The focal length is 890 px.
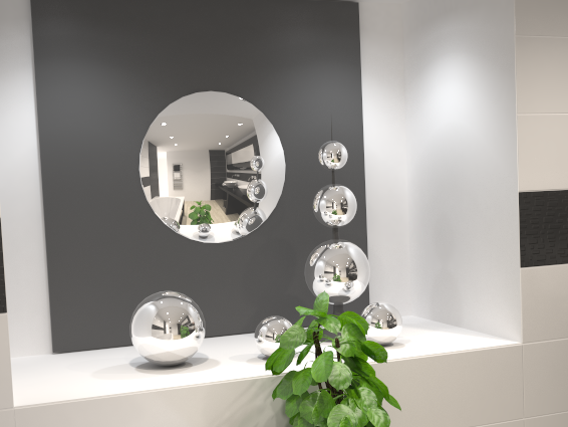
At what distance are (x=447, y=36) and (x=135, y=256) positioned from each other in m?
1.54

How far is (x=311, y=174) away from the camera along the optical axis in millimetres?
3817

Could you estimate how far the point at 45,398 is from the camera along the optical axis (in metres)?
2.71

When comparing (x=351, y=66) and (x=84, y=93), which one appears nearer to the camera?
(x=84, y=93)

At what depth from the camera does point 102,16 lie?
350 cm

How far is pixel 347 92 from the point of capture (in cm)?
387

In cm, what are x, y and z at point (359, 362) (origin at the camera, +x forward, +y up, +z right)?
(277, -47, 24)

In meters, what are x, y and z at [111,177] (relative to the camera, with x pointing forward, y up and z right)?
(3.52, 0.14, -0.67)

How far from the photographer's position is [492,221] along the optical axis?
338cm

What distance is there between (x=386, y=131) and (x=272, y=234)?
713mm

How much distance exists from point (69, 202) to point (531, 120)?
177 cm

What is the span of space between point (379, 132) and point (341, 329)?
4.50 feet

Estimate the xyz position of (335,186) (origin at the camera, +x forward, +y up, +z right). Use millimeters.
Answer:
(3481, 105, 203)

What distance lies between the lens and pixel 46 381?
2956mm

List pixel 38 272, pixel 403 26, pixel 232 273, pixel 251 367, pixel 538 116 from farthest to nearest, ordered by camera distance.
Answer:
pixel 403 26 → pixel 232 273 → pixel 38 272 → pixel 538 116 → pixel 251 367

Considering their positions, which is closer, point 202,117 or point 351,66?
point 202,117

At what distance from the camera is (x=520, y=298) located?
3231mm

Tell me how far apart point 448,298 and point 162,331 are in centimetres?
132

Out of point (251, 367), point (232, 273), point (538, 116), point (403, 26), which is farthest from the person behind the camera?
point (403, 26)

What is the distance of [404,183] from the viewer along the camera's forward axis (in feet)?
13.1

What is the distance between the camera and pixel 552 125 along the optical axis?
10.7 ft

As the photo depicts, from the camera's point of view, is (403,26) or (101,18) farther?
(403,26)

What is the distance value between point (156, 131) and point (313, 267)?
2.72ft
